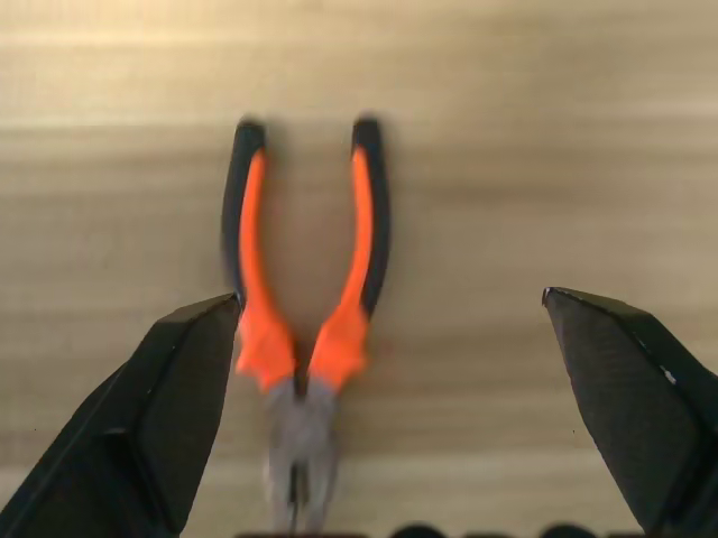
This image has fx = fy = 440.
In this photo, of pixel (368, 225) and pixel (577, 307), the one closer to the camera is pixel (577, 307).
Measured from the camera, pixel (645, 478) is 0.070 m away.
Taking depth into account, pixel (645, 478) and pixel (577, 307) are 0.033 m apart.
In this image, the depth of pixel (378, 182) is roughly 0.172 m.
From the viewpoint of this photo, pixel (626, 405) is 0.074 m away.
